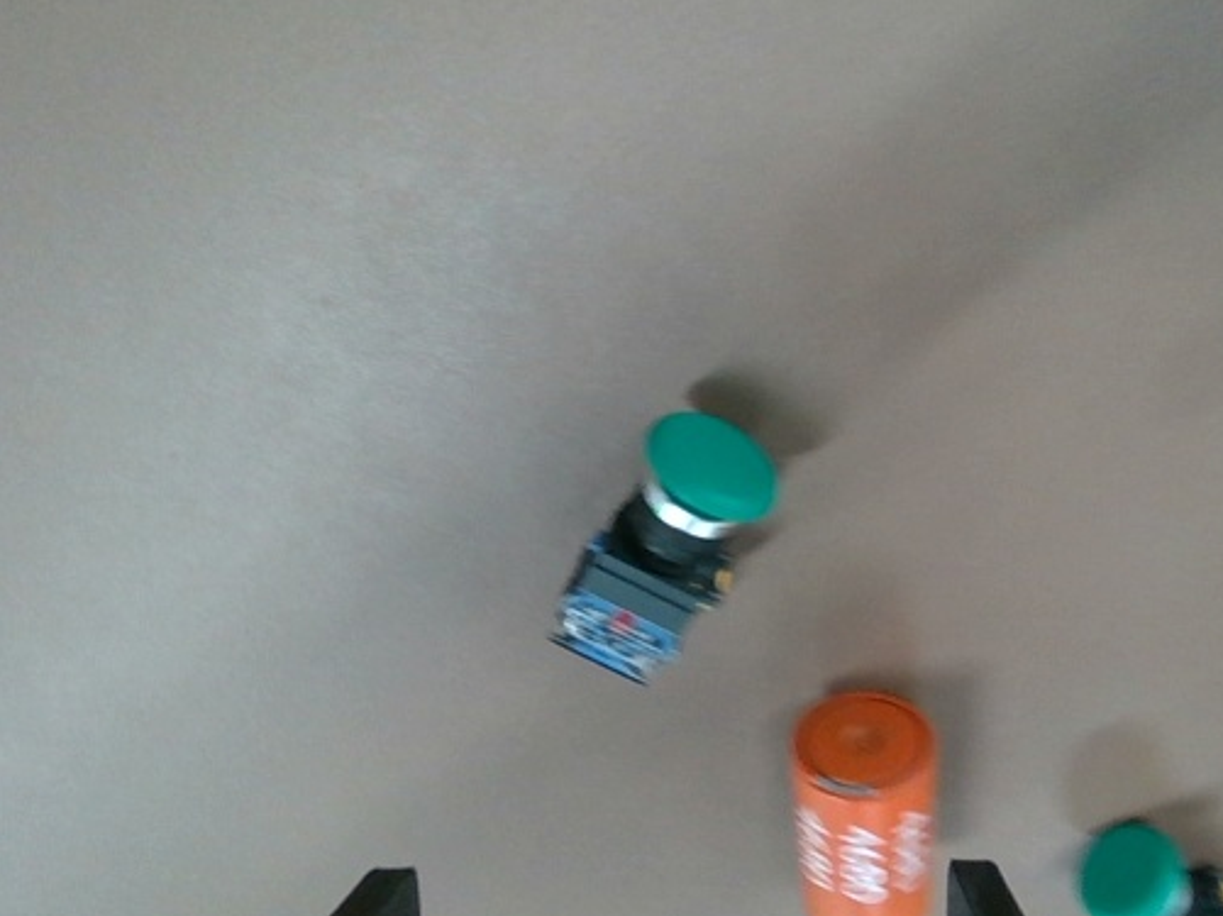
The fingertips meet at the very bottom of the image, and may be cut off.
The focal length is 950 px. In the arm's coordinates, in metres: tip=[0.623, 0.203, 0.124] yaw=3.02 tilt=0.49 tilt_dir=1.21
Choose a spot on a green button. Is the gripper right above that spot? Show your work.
Green button: at (716, 472)
Where the gripper would land: (768, 493)
Offset right in the image ~ -0.011 m
Offset up in the image ~ 0.022 m
Image right, in the arm's axes = (cos(yaw), sin(yaw)) = (cos(3.02), sin(3.02)) = (-0.993, 0.121)
Image up, in the arm's axes = (-sin(yaw), cos(yaw)) = (-0.121, -0.993)
Move = offset right * image right + offset up * image up = -0.011 * (-0.993, 0.121) + 0.022 * (-0.121, -0.993) = (0.008, -0.023) m
Target = tip + move = (0.623, 0.203) + (0.008, -0.023) = (0.631, 0.180) m
Distance to move = sqrt(0.008**2 + (-0.023)**2) = 0.024 m
Lined up (within 0.02 m)? 0.024 >= 0.02, so no
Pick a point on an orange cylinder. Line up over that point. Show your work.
Orange cylinder: at (862, 748)
Where the gripper would land: (768, 493)
Offset right in the image ~ 0.032 m
Offset up in the image ~ -0.075 m
Image right, in the arm's axes = (cos(yaw), sin(yaw)) = (cos(3.02), sin(3.02)) = (-0.993, 0.121)
Image up, in the arm's axes = (-sin(yaw), cos(yaw)) = (-0.121, -0.993)
Move = offset right * image right + offset up * image up = 0.032 * (-0.993, 0.121) + (-0.075) * (-0.121, -0.993) = (-0.023, 0.078) m
Target = tip + move = (0.623, 0.203) + (-0.023, 0.078) = (0.600, 0.281) m
Distance to move = sqrt((-0.023)**2 + 0.078**2) = 0.081 m
Lined up already (within 0.02 m)? 0.081 >= 0.02, so no
